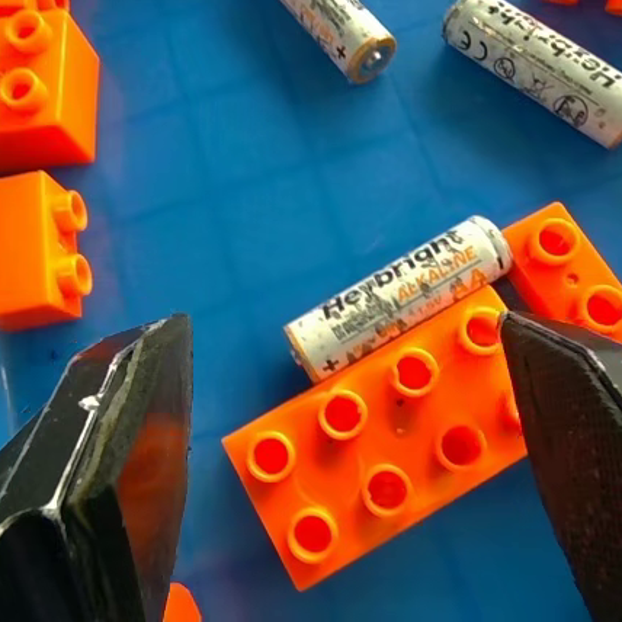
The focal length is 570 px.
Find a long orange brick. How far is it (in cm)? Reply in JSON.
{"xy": [396, 426], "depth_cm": 10.9}
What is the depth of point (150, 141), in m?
0.142
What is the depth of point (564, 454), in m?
0.079
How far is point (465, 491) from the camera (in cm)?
11.5
